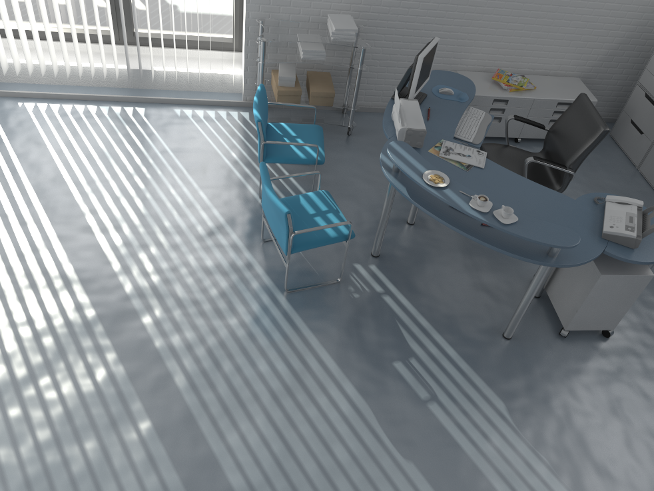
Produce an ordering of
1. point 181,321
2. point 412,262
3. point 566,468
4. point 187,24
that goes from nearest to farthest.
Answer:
1. point 566,468
2. point 181,321
3. point 412,262
4. point 187,24

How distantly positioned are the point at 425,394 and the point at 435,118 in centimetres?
193

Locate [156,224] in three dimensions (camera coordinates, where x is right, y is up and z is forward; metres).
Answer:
(-1.20, 0.15, 4.17)

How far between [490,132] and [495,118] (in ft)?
0.49

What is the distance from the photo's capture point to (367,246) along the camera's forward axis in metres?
4.28

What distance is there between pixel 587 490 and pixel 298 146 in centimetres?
286

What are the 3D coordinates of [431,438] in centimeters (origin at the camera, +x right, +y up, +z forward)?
(58, -106, 324)

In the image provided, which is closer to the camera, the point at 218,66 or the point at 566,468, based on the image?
the point at 566,468

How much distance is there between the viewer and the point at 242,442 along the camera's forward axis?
309cm

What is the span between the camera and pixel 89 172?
4.48 metres

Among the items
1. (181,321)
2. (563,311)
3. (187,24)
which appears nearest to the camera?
(181,321)

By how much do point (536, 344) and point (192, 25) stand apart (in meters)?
4.06

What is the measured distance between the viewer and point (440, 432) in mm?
3274

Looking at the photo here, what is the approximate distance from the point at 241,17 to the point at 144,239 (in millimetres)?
2473

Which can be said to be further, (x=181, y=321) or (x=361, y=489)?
(x=181, y=321)

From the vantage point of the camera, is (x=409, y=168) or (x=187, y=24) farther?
(x=187, y=24)

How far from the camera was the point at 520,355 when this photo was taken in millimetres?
3729

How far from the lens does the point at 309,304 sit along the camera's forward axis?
3820 millimetres

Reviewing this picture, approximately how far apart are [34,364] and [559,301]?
323 centimetres

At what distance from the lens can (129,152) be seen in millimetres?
4721

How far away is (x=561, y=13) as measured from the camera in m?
5.17

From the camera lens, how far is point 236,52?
5.60m

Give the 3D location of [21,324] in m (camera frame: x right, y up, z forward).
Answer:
(-1.77, -0.46, 3.44)
